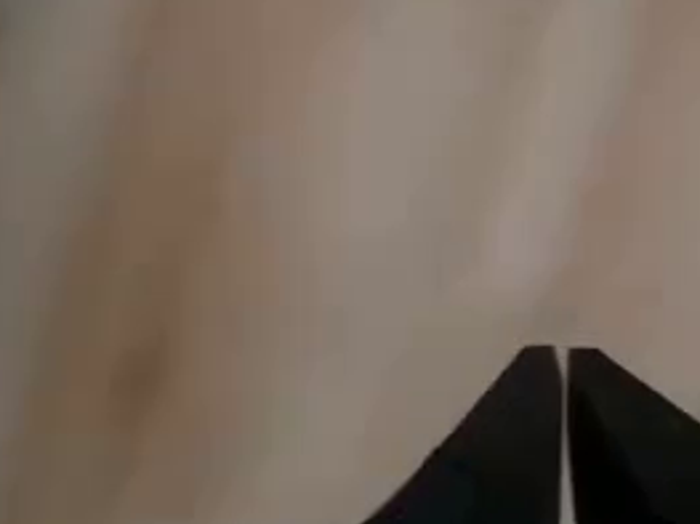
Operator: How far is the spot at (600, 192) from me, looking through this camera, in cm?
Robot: ~22.3 centimeters.
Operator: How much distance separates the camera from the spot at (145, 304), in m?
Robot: ~0.202 meters.
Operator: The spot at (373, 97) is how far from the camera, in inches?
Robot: ~8.2 inches.
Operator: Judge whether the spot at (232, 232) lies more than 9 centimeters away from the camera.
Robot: Yes.
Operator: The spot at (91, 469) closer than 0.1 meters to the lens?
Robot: No.
